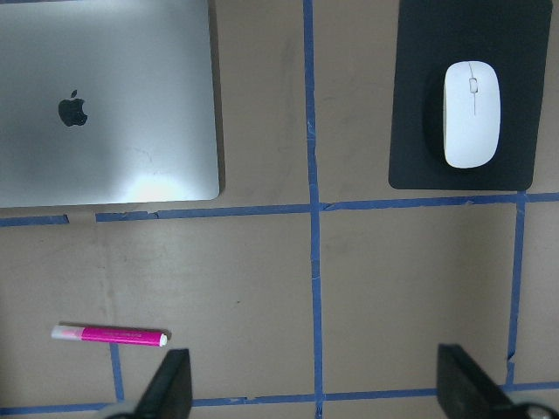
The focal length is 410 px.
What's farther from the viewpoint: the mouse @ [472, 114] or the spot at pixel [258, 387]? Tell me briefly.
The spot at pixel [258, 387], it's more distant.

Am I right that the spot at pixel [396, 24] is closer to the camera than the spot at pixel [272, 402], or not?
Yes.

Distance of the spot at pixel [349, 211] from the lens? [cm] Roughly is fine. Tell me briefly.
I'd estimate 47cm.

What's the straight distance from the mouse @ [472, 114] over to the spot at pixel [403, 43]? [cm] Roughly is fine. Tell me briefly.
I get 11cm.

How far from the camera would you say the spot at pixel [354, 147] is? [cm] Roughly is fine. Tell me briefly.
Depth: 45cm.

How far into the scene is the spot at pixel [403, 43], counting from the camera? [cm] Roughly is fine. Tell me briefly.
Maybe 44cm.

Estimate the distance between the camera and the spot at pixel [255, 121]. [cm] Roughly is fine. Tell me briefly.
Looks like 45cm.

